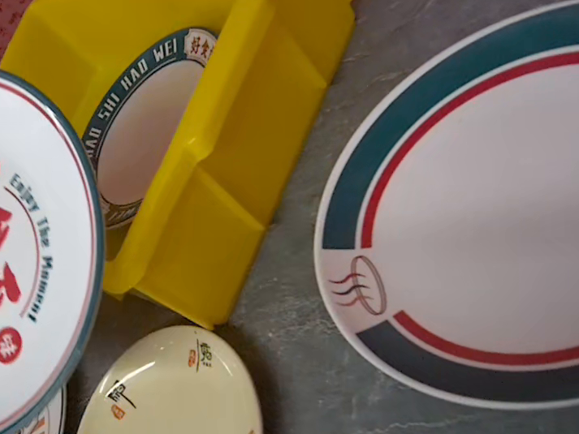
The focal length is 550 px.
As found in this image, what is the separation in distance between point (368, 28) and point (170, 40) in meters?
0.183

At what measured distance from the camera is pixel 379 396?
276 millimetres

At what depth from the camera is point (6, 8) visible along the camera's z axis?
60.6 cm

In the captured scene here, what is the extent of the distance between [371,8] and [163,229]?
0.216 m

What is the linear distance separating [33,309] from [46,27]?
15.83 inches

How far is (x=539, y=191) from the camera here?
0.932 feet

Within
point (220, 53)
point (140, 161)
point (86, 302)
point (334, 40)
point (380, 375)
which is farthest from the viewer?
point (140, 161)

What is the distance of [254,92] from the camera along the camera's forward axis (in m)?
0.323

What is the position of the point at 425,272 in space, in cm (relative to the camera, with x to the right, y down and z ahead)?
(6.2, 2.7, 29.1)

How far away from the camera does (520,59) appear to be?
316mm

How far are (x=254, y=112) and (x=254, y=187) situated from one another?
0.133 ft

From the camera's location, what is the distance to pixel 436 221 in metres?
0.302

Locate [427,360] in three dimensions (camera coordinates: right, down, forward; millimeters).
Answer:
(58, 61, 260)

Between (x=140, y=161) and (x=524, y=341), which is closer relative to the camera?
(x=524, y=341)

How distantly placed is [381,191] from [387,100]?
0.161 feet

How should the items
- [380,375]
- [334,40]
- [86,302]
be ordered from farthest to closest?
[334,40] → [380,375] → [86,302]

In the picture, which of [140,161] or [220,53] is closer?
[220,53]

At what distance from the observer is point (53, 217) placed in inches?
10.49

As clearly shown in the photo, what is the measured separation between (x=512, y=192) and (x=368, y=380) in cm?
10.4

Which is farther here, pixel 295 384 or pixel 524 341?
pixel 295 384

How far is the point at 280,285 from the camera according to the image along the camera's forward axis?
1.105ft

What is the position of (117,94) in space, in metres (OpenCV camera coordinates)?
(-0.166, -0.110, 0.518)

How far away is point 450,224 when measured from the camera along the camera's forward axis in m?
0.298
